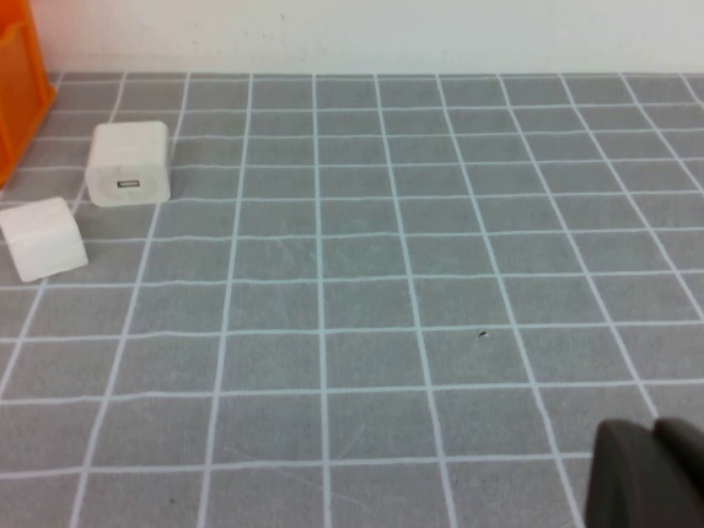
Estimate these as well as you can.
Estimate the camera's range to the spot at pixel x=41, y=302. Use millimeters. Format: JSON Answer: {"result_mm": 417}
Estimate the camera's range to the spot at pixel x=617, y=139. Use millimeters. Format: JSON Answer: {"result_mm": 588}
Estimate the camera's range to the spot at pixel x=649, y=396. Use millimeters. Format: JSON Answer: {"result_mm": 387}
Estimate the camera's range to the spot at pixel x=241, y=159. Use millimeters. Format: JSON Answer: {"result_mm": 544}
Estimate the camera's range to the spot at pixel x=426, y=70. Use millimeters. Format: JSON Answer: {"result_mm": 667}
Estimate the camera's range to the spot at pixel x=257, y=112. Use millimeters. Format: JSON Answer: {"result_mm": 597}
